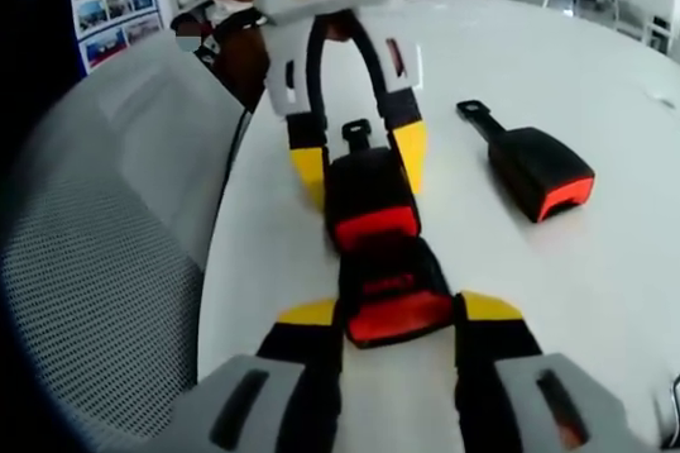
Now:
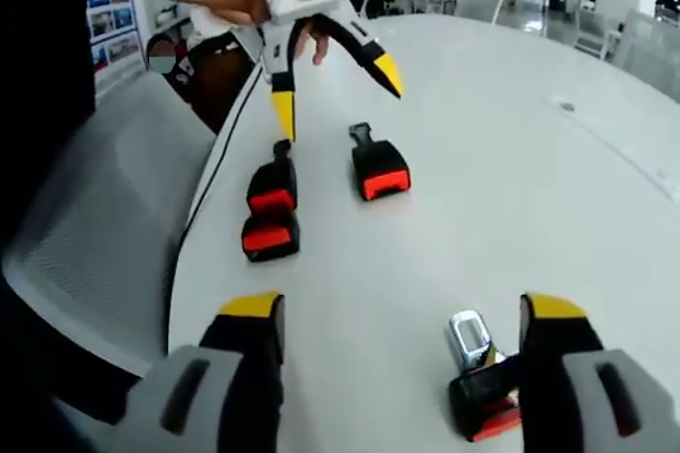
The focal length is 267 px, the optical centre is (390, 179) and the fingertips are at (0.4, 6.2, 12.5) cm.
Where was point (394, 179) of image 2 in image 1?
[579, 189]
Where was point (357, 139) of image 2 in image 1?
[485, 123]
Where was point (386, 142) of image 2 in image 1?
[533, 130]
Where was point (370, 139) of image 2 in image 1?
[500, 126]
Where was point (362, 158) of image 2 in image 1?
[522, 155]
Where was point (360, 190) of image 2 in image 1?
[524, 204]
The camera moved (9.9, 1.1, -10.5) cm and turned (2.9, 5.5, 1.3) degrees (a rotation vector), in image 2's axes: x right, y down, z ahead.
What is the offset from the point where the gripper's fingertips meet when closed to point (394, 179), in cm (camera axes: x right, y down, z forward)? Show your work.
In image 1: (579, 189)
Lens distortion: too large to triangulate
Depth ≈ 25.1 cm
Right of the camera = (x - centre x) × depth / focal length = (394 - 390) × 25.1 / 267 = 0.4 cm
Down from the camera = (y - centre y) × depth / focal length = (179 - 179) × 25.1 / 267 = 0.0 cm
Offset = (right, down, depth) - fingertips = (0.4, 0.0, 25.1) - (0.4, 6.2, 12.5) = (0.0, -6.2, 12.6) cm
Between the fingers? no
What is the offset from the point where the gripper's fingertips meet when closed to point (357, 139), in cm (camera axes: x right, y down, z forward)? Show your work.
In image 1: (485, 123)
Lens distortion: small
Corrected for the turn = (485, 123) rotated by (-2.9, -5.5, -1.3) degrees = (455, 137)
Disparity in x = 455 - 357 = 98 px
Pixels from centre = 455 - 390 = 65 px
Depth = (focal length × move right - pixels from centre × move ahead) / disparity = (267 × 9.9 - 65 × (-10.5)) / 98 = (2643.3 - (-682.5)) / 98 = 3325.8 / 98 = 33.9 cm
Right of the camera = (x - centre x) × depth / focal length = (357 - 390) × 33.9 / 267 = -4.2 cm
Down from the camera = (y - centre y) × depth / focal length = (139 - 179) × 33.9 / 267 = -5.1 cm
Offset = (right, down, depth) - fingertips = (-4.2, -5.1, 33.9) - (0.4, 6.2, 12.5) = (-4.6, -11.3, 21.4) cm
Between the fingers? no
